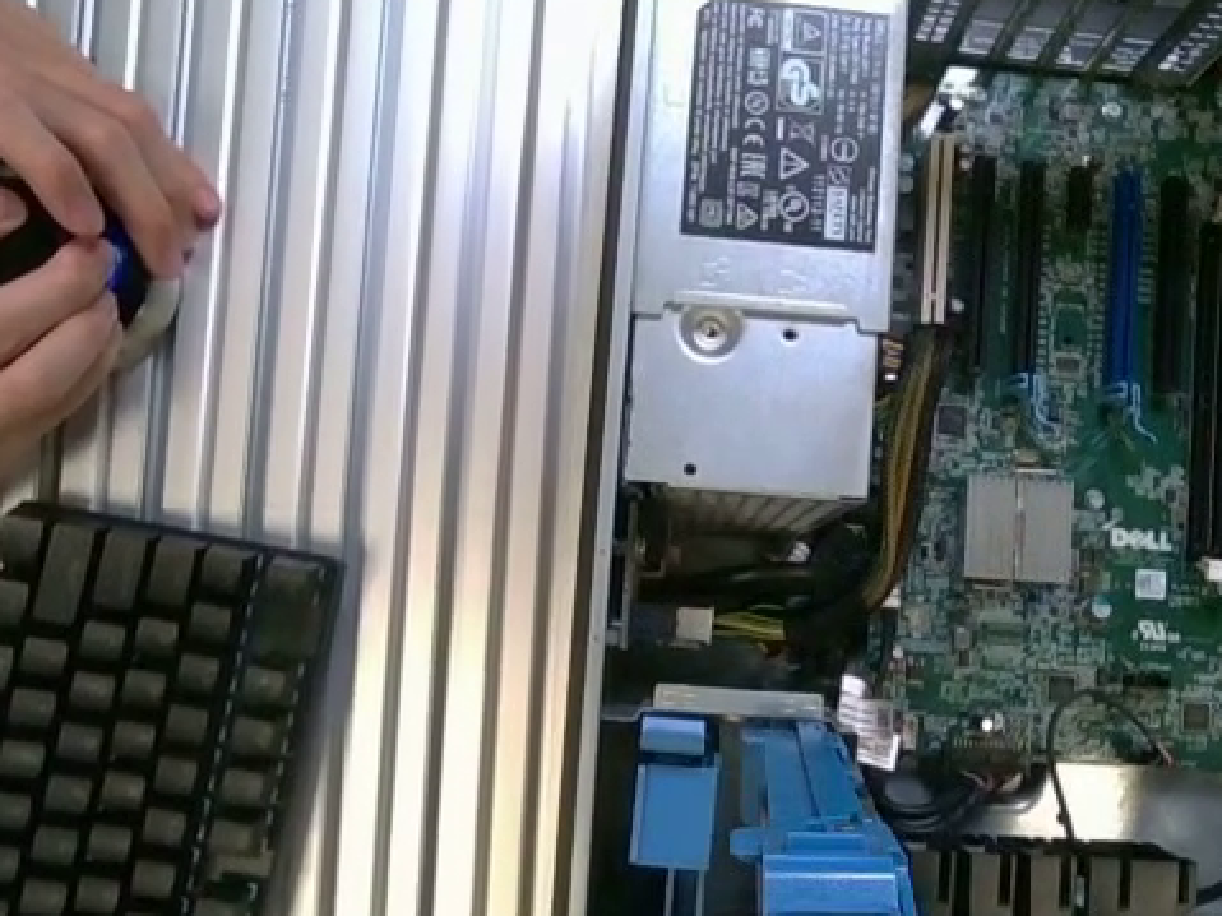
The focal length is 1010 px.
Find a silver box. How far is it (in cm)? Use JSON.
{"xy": [776, 65], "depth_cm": 25.6}
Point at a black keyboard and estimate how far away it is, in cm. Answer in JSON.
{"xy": [146, 664], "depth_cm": 36.5}
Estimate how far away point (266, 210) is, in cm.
40.9
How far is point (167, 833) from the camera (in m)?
0.360
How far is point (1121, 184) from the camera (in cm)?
40.9
